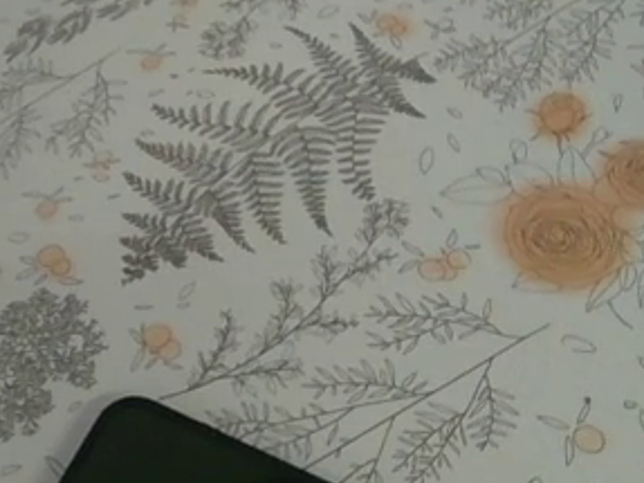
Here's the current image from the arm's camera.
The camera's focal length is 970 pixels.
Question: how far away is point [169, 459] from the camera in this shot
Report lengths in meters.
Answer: Point [169, 459] sits about 0.334 m away.

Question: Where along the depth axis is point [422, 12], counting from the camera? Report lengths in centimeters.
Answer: 45.0 cm from the camera.

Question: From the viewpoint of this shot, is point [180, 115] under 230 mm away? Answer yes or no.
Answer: No.

